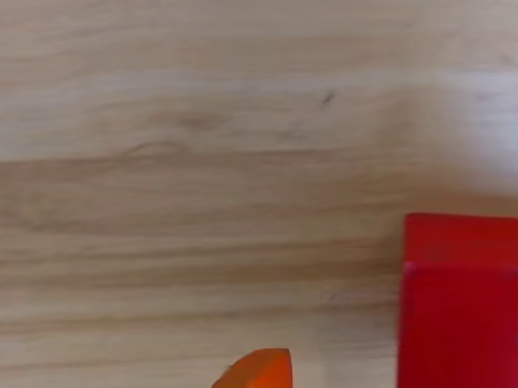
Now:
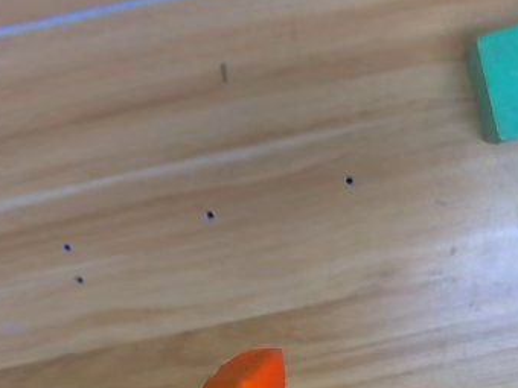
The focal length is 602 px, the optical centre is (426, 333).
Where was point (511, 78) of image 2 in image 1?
out of view
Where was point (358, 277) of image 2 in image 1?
[144, 120]
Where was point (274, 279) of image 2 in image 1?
out of view
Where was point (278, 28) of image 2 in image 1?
out of view
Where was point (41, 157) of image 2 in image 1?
out of view
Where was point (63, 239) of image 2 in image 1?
out of view
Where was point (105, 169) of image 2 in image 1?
out of view
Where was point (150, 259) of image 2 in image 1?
out of view
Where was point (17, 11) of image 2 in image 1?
out of view
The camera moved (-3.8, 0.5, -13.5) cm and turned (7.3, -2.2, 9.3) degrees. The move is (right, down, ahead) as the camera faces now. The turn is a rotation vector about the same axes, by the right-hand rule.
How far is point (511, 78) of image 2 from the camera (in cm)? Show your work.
In image 1: out of view, so can't triangulate
Depth by eye ≈ 22.9 cm
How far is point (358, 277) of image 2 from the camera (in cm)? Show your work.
In image 1: (144, 120)
Lens distortion: small
With the camera's turn undone = (144, 120) rotated by (-7.3, 2.2, -9.3) degrees = (157, 249)
Disparity in x = 157 − 358 = -201 px
Pixels from centre = 157 − 426 = -269 px
Depth = (focal length × move right − pixels from centre × move ahead) / disparity = (602 × (-3.8) − (-269) × (-13.5)) / (-201) = (-2287.6 − 3631.5) / (-201) = -5919.1 / (-201) = 29.4 cm
